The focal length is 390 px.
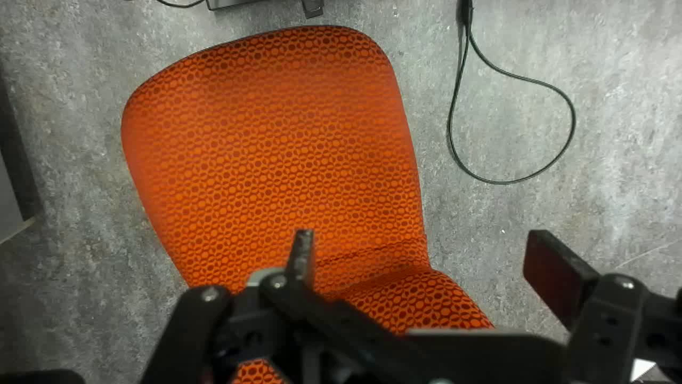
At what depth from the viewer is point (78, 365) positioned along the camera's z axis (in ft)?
4.544

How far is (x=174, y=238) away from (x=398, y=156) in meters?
0.435

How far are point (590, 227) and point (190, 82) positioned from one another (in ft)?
4.674

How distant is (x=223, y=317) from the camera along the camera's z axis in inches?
3.99

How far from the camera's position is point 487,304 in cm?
149.2

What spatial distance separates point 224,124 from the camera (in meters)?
0.677

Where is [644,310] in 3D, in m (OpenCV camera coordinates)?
(0.081, 0.032, 0.105)

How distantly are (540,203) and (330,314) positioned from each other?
57.02 inches

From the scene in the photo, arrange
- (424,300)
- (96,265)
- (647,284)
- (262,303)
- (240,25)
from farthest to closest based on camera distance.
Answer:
(647,284) > (96,265) > (240,25) > (424,300) > (262,303)

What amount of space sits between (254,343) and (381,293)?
0.528 m

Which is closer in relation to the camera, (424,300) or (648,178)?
(424,300)

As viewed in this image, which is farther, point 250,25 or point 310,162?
point 250,25

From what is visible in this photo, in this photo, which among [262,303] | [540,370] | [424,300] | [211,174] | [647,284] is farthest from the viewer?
[647,284]

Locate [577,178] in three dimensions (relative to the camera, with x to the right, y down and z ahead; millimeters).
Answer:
(813, -49, 1352)

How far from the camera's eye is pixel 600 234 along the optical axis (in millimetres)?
1442

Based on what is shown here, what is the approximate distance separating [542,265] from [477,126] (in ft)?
3.853

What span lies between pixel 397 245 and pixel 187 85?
0.483 m

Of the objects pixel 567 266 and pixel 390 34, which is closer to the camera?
pixel 567 266

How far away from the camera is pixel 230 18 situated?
42.03 inches

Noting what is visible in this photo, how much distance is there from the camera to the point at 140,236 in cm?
124.8

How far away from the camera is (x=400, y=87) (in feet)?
3.825

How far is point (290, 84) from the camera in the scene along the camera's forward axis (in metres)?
0.676

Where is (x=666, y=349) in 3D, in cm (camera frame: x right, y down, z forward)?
(9.3, 4.5, 11.2)
